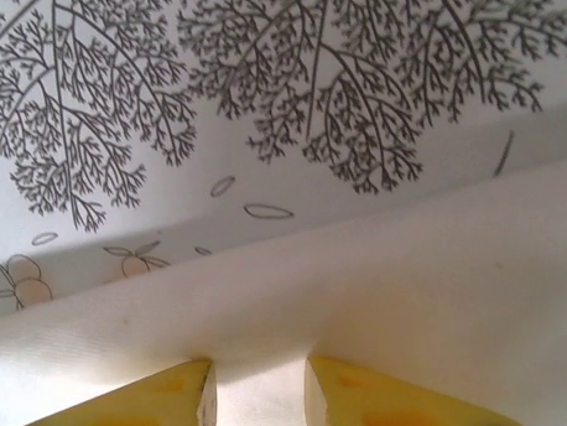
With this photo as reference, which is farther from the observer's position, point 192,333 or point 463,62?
point 192,333

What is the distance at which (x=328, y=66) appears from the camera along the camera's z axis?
0.252 ft

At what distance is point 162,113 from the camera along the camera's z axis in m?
0.087

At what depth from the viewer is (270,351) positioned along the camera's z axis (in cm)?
9.8

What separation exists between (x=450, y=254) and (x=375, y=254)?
1.2cm

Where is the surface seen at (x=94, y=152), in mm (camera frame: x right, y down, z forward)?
(-37, -12, 93)

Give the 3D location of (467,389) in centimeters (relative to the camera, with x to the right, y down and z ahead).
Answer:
(3.3, 3.2, 9.0)

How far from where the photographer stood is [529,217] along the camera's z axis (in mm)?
78

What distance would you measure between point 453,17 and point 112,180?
67 millimetres

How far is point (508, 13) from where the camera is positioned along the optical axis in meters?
0.069

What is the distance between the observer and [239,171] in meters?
0.087

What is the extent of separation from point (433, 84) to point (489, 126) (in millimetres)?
11

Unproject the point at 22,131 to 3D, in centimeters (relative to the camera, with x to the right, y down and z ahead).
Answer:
(-5.4, -1.7, 9.6)

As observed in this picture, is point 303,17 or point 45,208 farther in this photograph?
point 45,208

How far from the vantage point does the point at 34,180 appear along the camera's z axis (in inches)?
3.90

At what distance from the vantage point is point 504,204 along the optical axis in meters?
0.078

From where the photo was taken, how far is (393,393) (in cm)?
7.6

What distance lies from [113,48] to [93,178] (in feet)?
0.086

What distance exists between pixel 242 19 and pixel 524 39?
0.139 ft

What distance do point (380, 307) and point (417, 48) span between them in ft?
0.147

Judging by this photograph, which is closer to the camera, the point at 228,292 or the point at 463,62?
the point at 463,62
